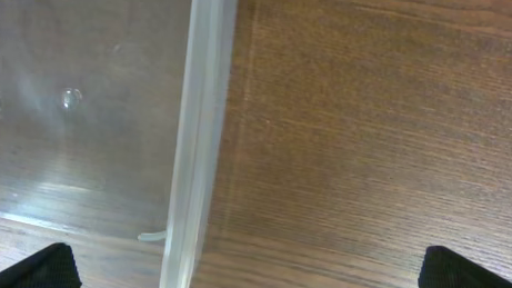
(1) What's the hand-relative offset to the container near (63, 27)? A rough figure will do.
Solution: Left 0.10 metres; up 0.04 metres; forward 0.13 metres
